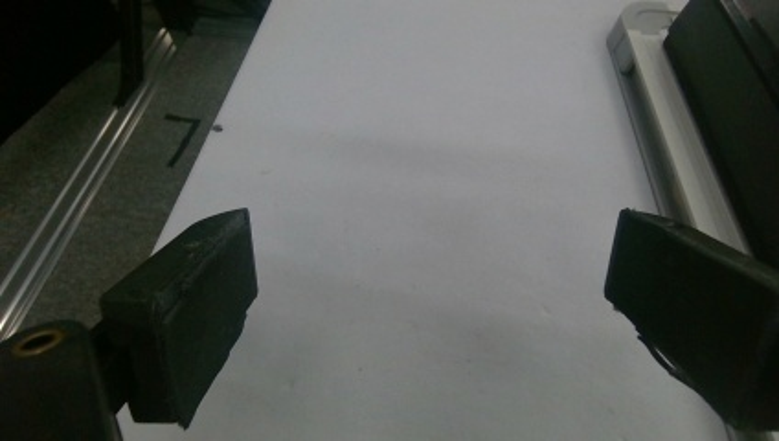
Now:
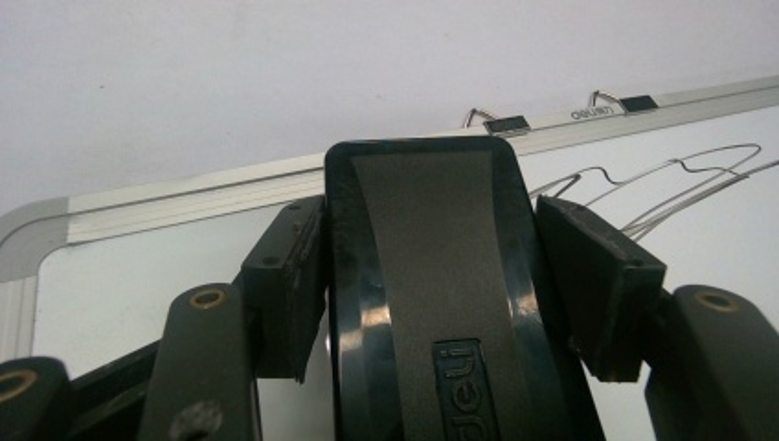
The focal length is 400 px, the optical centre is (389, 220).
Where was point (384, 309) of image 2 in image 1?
out of view
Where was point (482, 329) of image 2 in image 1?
out of view
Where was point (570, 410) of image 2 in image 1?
out of view
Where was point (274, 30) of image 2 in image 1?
out of view
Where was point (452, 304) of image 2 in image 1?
out of view
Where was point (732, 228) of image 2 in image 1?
out of view
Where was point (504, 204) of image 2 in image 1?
moved
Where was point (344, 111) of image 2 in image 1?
out of view
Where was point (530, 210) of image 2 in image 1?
on the gripper
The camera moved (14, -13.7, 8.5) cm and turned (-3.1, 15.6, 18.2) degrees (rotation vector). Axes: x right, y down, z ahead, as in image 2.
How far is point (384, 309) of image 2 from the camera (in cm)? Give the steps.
In image 1: out of view, so can't triangulate
Depth ~ 7.7 cm
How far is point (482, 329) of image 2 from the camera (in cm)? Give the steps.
In image 1: out of view, so can't triangulate
Depth ~ 7.6 cm
